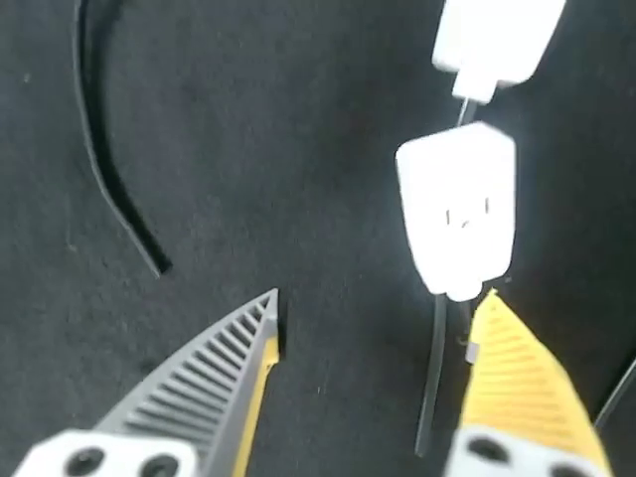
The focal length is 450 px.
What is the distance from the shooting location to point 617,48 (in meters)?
0.147

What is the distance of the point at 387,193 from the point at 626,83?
0.283ft

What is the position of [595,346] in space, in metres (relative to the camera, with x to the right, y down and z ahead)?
(0.113, 0.045, 0.177)

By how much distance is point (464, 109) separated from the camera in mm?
149

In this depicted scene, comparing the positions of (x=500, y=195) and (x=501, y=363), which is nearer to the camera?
(x=501, y=363)

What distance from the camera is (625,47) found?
147 millimetres

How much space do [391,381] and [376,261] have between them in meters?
0.051

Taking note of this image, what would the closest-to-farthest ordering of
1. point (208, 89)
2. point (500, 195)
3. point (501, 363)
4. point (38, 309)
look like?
point (501, 363), point (500, 195), point (208, 89), point (38, 309)

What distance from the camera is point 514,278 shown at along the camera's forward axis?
169 millimetres

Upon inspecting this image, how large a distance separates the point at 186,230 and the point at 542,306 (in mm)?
136

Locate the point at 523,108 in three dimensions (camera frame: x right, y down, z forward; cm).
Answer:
(7.3, -4.1, 15.2)

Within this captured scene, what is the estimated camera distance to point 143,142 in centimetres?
15.6

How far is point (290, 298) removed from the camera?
0.564 ft

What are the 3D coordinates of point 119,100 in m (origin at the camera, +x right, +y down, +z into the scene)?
(-0.063, -0.044, 0.153)

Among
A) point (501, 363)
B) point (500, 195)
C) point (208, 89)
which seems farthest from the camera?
point (208, 89)

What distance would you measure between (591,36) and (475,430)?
135 mm

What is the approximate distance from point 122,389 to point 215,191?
0.091 m

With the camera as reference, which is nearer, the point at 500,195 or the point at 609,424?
the point at 500,195

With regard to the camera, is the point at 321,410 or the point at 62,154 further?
the point at 321,410

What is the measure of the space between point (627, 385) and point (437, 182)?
129 millimetres

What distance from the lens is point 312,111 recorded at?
0.502ft

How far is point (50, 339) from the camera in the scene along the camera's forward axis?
0.177 m

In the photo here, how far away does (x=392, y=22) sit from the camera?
5.72 inches
